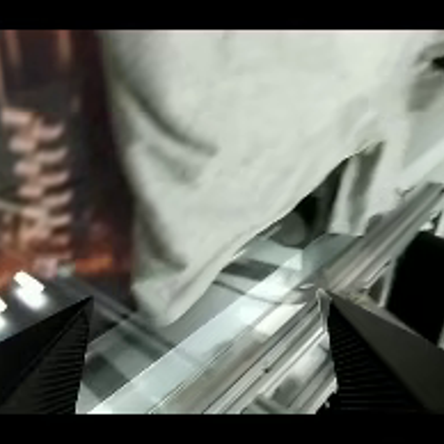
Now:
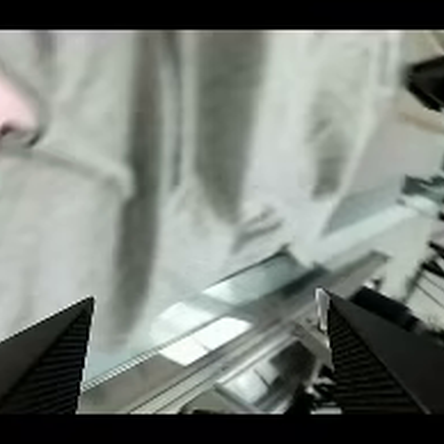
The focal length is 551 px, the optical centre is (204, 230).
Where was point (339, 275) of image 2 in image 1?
[392, 223]
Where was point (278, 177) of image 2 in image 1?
[303, 161]
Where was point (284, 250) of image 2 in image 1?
[324, 229]
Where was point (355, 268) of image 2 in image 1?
[412, 212]
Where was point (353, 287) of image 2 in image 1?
[411, 236]
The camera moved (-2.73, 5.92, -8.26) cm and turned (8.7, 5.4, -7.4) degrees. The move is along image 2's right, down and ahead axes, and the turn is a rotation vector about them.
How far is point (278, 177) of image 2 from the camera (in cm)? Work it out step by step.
In image 1: (303, 161)
Lens distortion: small
Without the rotation = (303, 161) rotated by (-8.7, -5.4, 7.4) degrees = (252, 255)
Disparity in y = 255 − 177 = 78 px
Pixels from centre = 255 − 230 = 25 px
Depth = (focal length × move down − pixels from centre × move ahead) ÷ disparity = (551 × 5.92 − 25 × (-8.26)) ÷ 78 = (3261.92 − (-206.5)) ÷ 78 = 3468.42 ÷ 78 = 44.5 cm
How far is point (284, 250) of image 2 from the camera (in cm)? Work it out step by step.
In image 1: (324, 229)
Lens distortion: small
Without the rotation = (324, 229) rotated by (-8.7, -5.4, 7.4) degrees = (266, 325)
Disparity in y = 325 − 250 = 75 px
Pixels from centre = 325 − 230 = 95 px
Depth = (focal length × move down − pixels from centre × move ahead) ÷ disparity = (551 × 5.92 − 95 × (-8.26)) ÷ 75 = (3261.92 − (-784.7)) ÷ 75 = 4046.62 ÷ 75 = 54.0 cm
